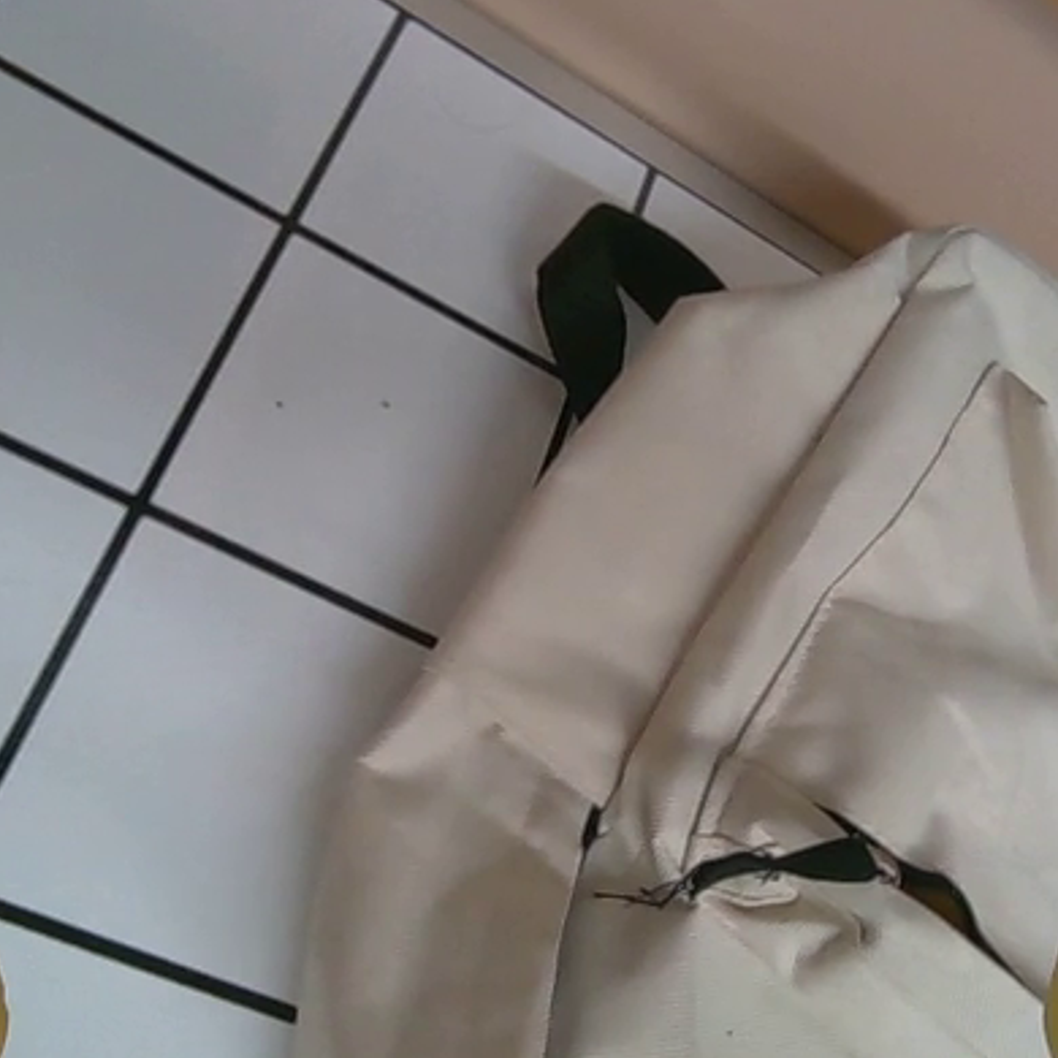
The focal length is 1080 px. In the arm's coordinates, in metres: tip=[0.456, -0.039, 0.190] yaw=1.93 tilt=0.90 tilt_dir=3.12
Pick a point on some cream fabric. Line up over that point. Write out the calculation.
Cream fabric: pixel (899, 554)
Spot straight below the gripper: (187, 975)
Gap right in the picture: about 0.161 m
Gap up in the picture: about 0.105 m
Picture right, in the arm's axes = (cos(yaw), sin(yaw)) = (cos(1.93), sin(1.93)) = (-0.352, 0.936)
Picture up, in the arm's axes = (-sin(yaw), cos(yaw)) = (-0.936, -0.352)
Move = gap right * picture right + gap up * picture up = 0.161 * (-0.352, 0.936) + 0.105 * (-0.936, -0.352) = (-0.155, 0.114) m
Goal = tip + move = (0.456, -0.039) + (-0.155, 0.114) = (0.301, 0.075) m
Length of the move = sqrt((-0.155)^2 + 0.114^2) = 0.192 m
Lined up before moving (within 0.02 m)? 0.192 >= 0.02, so no
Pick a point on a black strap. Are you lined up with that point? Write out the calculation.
Black strap: pixel (609, 256)
Spot straight below the gripper: (187, 975)
Gap right in the picture: about 0.095 m
Gap up in the picture: about 0.202 m
Picture right, in the arm's axes = (cos(yaw), sin(yaw)) = (cos(1.93), sin(1.93)) = (-0.352, 0.936)
Picture up, in the arm's axes = (-sin(yaw), cos(yaw)) = (-0.936, -0.352)
Move = gap right * picture right + gap up * picture up = 0.095 * (-0.352, 0.936) + 0.202 * (-0.936, -0.352) = (-0.223, 0.018) m
Goal = tip + move = (0.456, -0.039) + (-0.223, 0.018) = (0.233, -0.021) m
Length of the move = sqrt((-0.223)^2 + 0.018^2) = 0.224 m
Lined up (within 0.02 m)? 0.224 >= 0.02, so no
